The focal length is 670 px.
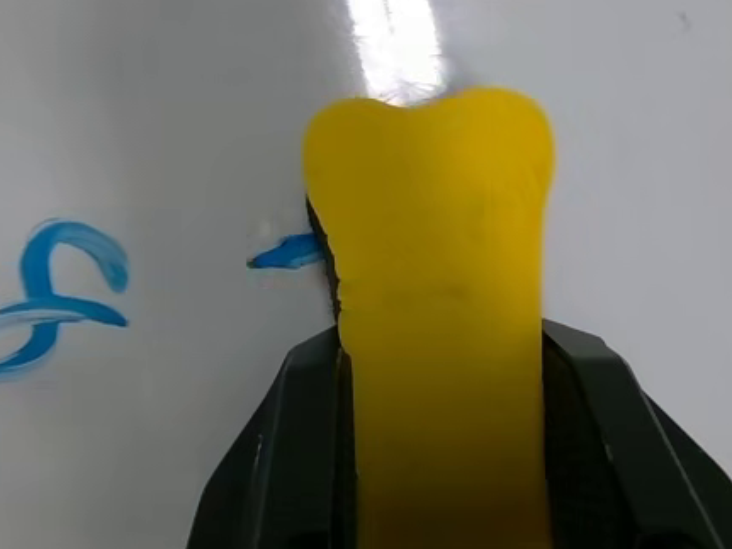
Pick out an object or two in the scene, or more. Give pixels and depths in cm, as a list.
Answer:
- whole blue squiggle (26, 303): 10.5 cm
- yellow eraser (437, 393): 8.3 cm

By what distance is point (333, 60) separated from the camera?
0.109m

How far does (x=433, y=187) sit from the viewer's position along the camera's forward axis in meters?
0.086

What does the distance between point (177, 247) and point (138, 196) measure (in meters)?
0.010

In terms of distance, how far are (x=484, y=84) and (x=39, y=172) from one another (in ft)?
0.239

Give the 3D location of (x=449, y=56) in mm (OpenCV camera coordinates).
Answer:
(14, -36, 110)

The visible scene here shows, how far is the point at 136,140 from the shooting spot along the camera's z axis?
106 mm

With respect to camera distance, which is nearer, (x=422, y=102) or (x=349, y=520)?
(x=349, y=520)

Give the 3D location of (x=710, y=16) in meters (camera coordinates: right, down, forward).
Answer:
(0.059, -0.044, 0.113)

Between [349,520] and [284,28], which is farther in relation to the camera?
[284,28]

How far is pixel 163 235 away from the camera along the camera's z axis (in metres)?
0.106

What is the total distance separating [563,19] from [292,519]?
91 millimetres

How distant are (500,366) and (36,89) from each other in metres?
0.082

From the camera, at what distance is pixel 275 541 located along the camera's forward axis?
0.197 ft

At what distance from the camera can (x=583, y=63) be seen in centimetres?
11.2

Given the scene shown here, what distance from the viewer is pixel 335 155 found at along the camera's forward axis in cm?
8.8

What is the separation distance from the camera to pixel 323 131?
8.8 cm
